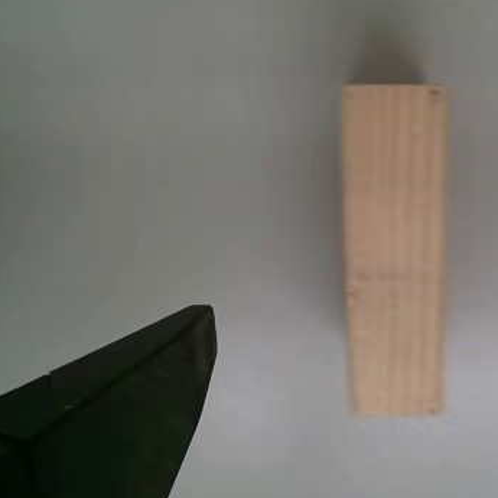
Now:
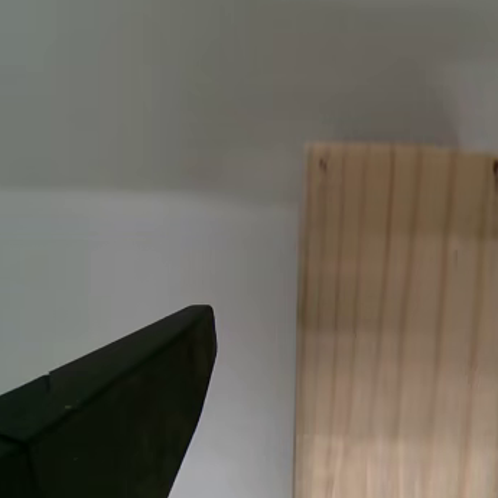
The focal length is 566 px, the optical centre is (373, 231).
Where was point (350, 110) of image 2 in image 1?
[356, 59]
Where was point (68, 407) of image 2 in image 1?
on the gripper
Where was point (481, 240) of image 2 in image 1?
[428, 127]
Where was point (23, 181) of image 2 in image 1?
[162, 116]
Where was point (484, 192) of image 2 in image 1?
[428, 104]
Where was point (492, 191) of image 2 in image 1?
[432, 103]
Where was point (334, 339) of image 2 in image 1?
[360, 180]
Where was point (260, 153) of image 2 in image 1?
[304, 90]
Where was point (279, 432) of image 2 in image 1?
[326, 259]
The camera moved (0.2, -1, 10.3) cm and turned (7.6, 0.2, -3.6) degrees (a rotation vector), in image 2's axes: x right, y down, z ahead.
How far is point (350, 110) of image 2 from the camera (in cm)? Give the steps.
Same point in image 1: (356, 59)
Lens distortion: small
Without the rotation = (356, 59) rotated by (-7.6, -0.2, 3.6) degrees = (363, 137)
Shift in y = 137 - 110 = 27 px
Pixels from centre = 137 - 231 = -94 px
Depth = (focal length * move down - pixels from centre * move ahead) / shift = (566 * (-1) - (-94) * 10.3) / 27 = (-566 - (-968.2)) / 27 = 402.2 / 27 = 14.9 cm
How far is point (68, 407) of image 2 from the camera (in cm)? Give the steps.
Same point in image 1: it moves with the camera, so can't triangulate
Estimated depth ~ 6.6 cm
